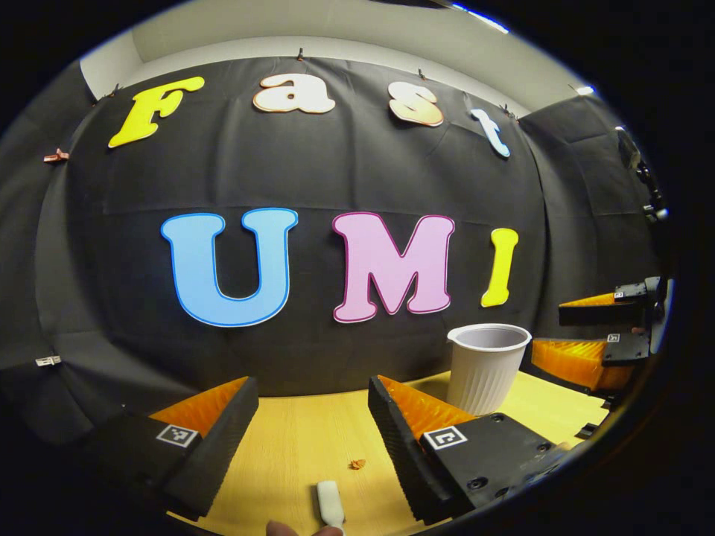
Prompt: The spot at pixel (140, 181) or the spot at pixel (183, 361): which one is farther away from the camera?
Response: spot at pixel (183, 361)

Prompt: The spot at pixel (145, 322) is how far from the camera, in centimetres?
Response: 42.3

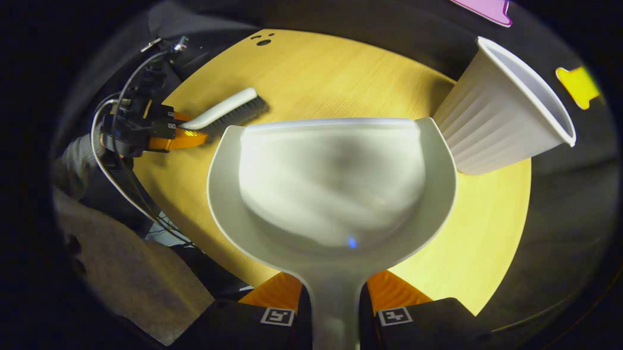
Prompt: The spot at pixel (335, 53) or the spot at pixel (361, 193): which one is farther away from the camera?
Response: spot at pixel (335, 53)

Prompt: The spot at pixel (427, 80) is how far from the camera, in centimetres?
Response: 33.6

